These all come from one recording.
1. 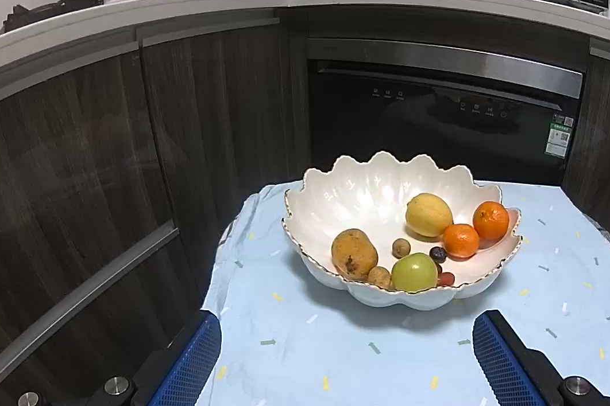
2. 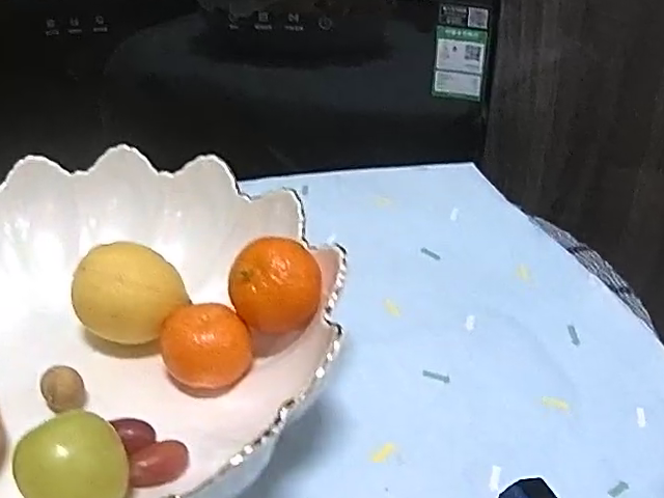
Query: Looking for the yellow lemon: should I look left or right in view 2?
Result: left
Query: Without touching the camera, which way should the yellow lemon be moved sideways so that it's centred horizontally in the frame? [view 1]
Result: left
